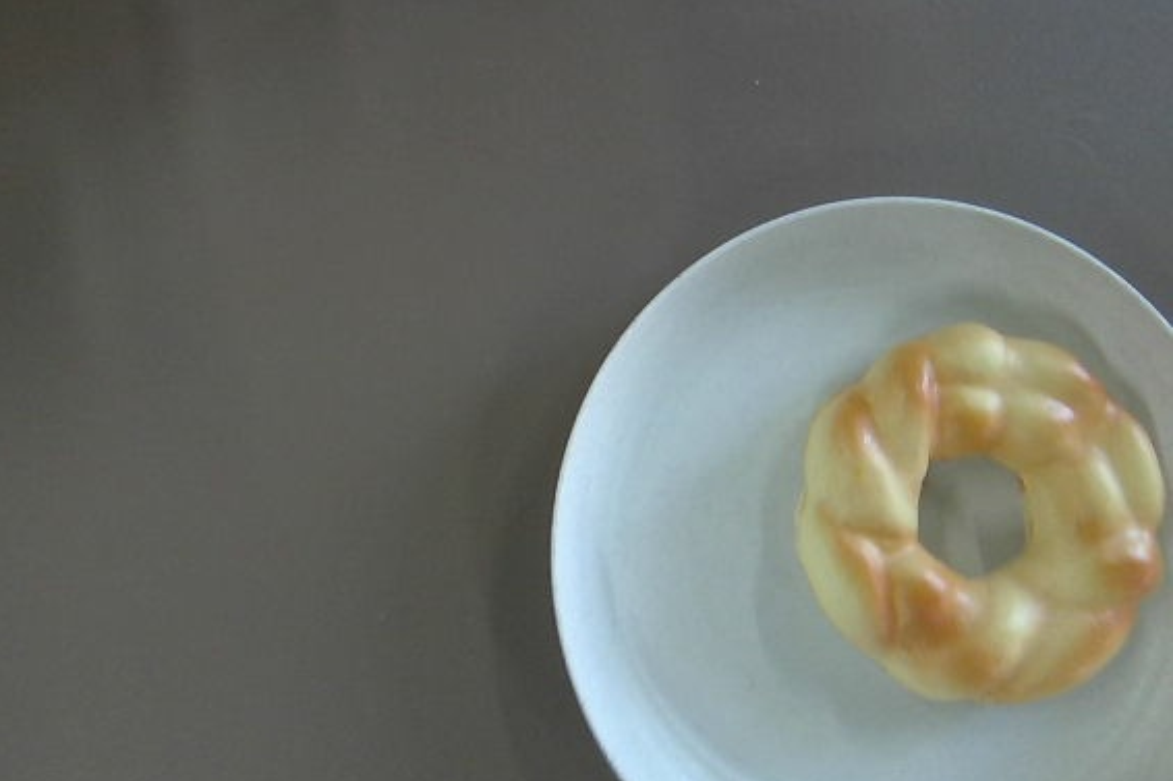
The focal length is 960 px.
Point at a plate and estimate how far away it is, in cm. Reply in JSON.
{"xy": [713, 678], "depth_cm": 29.9}
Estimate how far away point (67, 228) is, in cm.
34.3
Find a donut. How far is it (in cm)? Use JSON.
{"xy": [1028, 630], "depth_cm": 26.8}
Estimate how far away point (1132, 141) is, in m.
0.335
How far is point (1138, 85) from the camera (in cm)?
33.7
